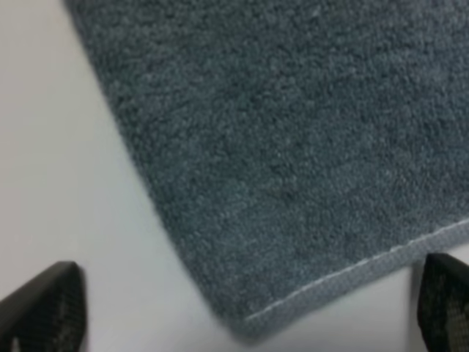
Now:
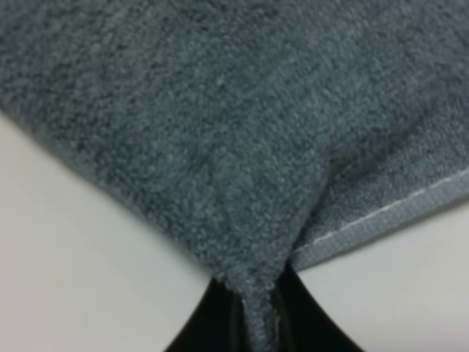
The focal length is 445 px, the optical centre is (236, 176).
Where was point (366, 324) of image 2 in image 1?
[388, 296]
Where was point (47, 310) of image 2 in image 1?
[82, 211]
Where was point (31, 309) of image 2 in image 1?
[65, 207]
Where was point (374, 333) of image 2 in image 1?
[393, 306]
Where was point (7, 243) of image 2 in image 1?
[57, 132]
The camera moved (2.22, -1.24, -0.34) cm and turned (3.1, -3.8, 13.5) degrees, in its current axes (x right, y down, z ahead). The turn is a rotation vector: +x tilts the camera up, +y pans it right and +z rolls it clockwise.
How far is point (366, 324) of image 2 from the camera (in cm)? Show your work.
Same point in image 1: (388, 296)
Lens distortion: small
Corrected for the turn = (388, 296) rotated by (-3.1, 3.8, -13.5) degrees = (452, 281)
Disparity in x = 452 - 366 = 86 px
Pixels from centre = 452 - 236 = 216 px
Depth = (focal length * move right - pixels from centre * move ahead) / disparity = (445 * 2.22 - 216 * (-0.34)) / 86 = (987.9 - (-73.44)) / 86 = 1061.34 / 86 = 12.3 cm
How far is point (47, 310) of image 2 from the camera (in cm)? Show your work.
Same point in image 1: (82, 211)
Lens distortion: small
Corrected for the turn = (82, 211) rotated by (-3.1, 3.8, -13.5) degrees = (128, 265)
Disparity in x = 128 - 47 = 81 px
Pixels from centre = 128 - 236 = -108 px
Depth = (focal length * move right - pixels from centre * move ahead) / disparity = (445 * 2.22 - (-108) * (-0.34)) / 81 = (987.9 - 36.72) / 81 = 951.18 / 81 = 11.7 cm
